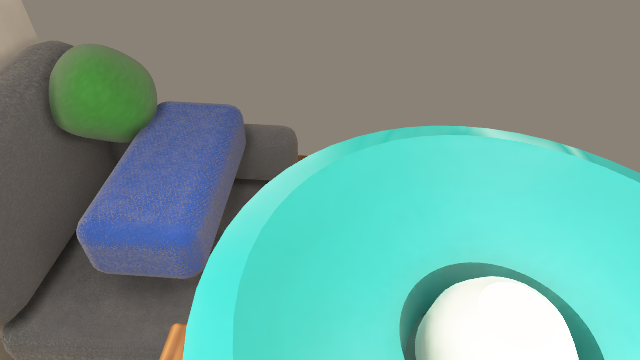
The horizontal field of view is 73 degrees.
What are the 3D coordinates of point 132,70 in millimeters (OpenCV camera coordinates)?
(-642, -375, 1477)

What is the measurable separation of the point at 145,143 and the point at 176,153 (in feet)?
0.41

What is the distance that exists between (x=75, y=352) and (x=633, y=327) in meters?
1.51

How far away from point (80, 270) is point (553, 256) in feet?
5.22

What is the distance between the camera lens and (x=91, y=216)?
1.18m

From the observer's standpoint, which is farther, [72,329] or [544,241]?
[72,329]

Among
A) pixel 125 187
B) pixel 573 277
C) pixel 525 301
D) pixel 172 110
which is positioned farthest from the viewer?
pixel 172 110

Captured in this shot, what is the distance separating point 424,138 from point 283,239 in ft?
0.56

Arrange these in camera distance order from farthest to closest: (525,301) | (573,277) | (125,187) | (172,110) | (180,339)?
(172,110)
(125,187)
(180,339)
(573,277)
(525,301)

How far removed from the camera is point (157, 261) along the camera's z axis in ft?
3.92

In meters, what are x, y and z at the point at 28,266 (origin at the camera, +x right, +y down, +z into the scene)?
(-0.909, 0.270, 1.346)

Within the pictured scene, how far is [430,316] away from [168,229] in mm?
974

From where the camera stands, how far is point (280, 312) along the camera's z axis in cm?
27.8

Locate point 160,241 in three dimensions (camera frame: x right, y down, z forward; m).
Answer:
(-0.426, 0.164, 1.152)

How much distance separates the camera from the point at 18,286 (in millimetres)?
1308

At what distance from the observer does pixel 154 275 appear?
1.25 metres

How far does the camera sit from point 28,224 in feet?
4.38

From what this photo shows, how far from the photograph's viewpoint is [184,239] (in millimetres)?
1158

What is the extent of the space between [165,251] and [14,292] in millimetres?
539

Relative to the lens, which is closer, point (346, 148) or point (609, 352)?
point (609, 352)

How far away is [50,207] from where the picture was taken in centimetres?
143.3

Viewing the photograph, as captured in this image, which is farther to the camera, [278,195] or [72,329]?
[72,329]

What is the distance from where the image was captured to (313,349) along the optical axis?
0.883 ft
